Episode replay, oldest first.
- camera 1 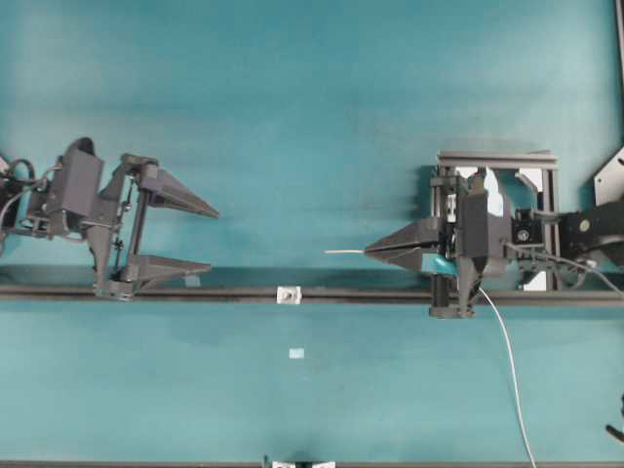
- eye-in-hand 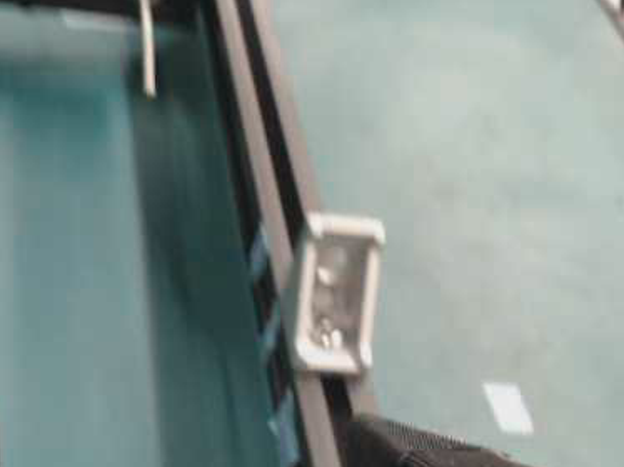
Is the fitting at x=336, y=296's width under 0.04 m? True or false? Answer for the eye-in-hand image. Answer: True
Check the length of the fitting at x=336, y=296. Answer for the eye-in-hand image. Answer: Estimated 0.038 m.
